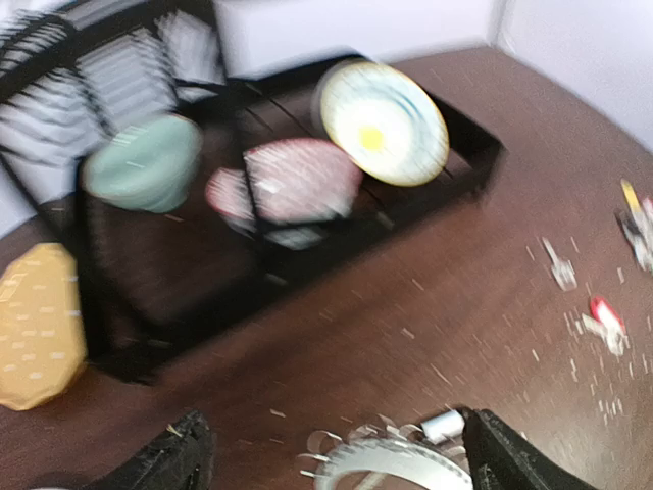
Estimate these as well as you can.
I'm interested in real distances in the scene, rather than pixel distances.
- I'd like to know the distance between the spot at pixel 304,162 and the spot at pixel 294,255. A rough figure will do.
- 0.11 meters.
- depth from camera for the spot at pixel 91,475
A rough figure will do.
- 0.20 meters.
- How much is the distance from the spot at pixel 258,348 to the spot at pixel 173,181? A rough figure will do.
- 0.18 meters.
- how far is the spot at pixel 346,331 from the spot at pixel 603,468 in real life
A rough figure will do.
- 0.26 meters.
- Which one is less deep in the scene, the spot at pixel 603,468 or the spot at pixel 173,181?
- The spot at pixel 603,468.
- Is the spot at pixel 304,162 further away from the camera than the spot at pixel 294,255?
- Yep.
